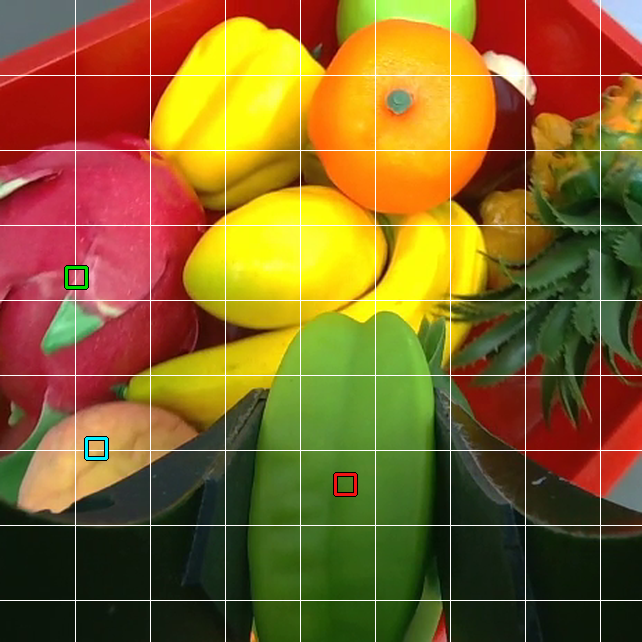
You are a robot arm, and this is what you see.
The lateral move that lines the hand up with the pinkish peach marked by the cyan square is eight centimetres left.
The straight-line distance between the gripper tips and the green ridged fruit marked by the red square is five centimetres.
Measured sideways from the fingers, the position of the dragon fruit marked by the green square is nine centimetres left.
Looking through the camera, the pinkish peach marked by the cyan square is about seventeen centimetres away.
